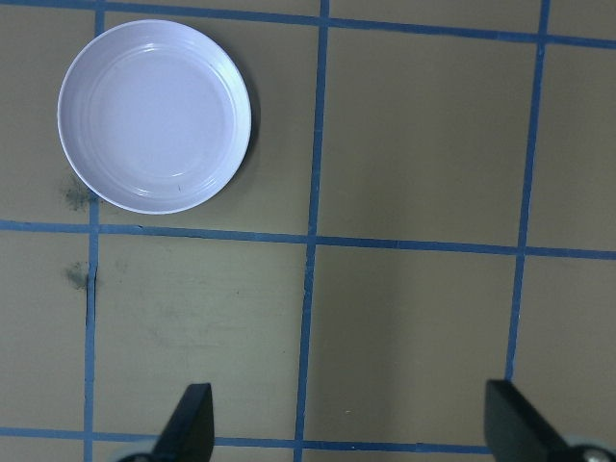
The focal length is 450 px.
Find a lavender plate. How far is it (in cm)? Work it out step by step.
Position in the image: (154, 115)
Endpoints: (154, 19), (154, 214)
Size in pixels = 214 − 19 = 195 px
Real size ≈ 20.0 cm
Distance = focal length × real size ÷ size in pixels = 450 × 20.0 ÷ 195 = 46.2 cm
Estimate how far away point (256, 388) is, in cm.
51.0
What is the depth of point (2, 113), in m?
0.48
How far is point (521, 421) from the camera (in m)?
0.12
